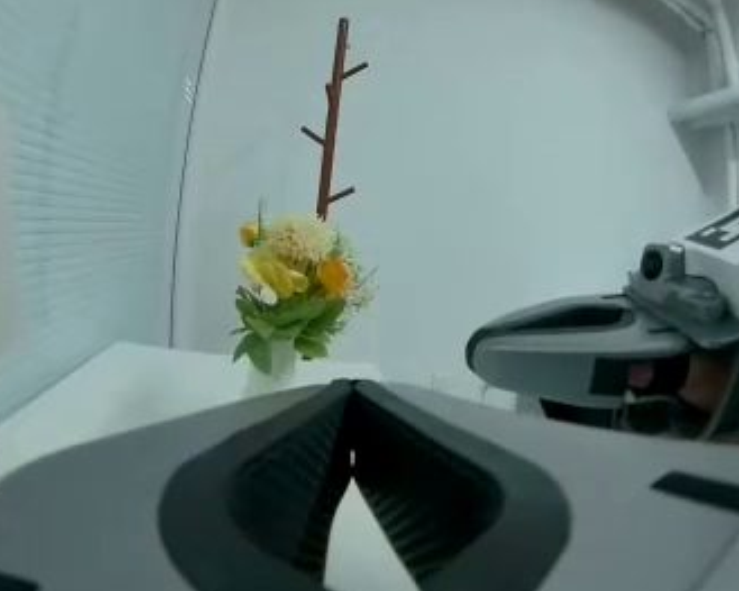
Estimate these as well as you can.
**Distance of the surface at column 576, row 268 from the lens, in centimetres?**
176.7 centimetres

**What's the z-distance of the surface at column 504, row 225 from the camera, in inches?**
63.3 inches

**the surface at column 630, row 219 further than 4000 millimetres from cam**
No

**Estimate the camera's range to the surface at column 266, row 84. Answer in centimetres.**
122.3 centimetres

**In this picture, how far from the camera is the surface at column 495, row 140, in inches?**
59.0 inches

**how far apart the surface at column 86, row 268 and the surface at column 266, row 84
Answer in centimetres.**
109.2 centimetres

